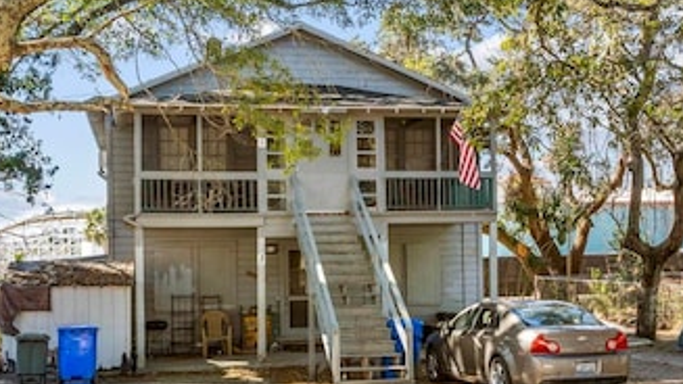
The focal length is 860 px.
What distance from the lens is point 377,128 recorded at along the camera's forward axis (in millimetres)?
19217

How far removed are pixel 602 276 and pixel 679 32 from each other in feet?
54.6

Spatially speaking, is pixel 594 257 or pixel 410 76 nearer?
pixel 410 76

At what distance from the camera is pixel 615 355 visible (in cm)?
1186

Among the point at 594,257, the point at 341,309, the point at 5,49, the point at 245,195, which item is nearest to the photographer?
the point at 5,49

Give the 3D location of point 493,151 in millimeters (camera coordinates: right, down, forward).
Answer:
(3466, -908, 19641)

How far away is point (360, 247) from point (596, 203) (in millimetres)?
12726

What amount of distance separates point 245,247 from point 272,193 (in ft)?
6.46

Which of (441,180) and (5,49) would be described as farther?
(441,180)

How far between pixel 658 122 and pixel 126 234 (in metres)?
12.4

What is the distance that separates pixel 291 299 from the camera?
2091 cm

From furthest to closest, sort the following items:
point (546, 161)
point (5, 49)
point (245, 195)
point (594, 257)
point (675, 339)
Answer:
point (594, 257), point (546, 161), point (675, 339), point (245, 195), point (5, 49)

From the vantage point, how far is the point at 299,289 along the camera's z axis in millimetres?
20994

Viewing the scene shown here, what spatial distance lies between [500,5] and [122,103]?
15.4 ft

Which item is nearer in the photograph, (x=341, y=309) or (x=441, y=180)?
(x=341, y=309)

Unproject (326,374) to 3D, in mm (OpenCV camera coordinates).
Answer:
(-275, 3435, 15877)

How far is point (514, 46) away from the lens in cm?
2089

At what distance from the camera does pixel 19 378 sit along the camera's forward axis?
14.5 m

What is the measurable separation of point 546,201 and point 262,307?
1408 centimetres

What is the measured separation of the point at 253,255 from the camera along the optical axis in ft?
68.4

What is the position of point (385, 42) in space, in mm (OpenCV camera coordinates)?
(1564, -5293, 31165)

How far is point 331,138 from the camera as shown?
1141 cm

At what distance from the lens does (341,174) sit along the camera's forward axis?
19.4 meters
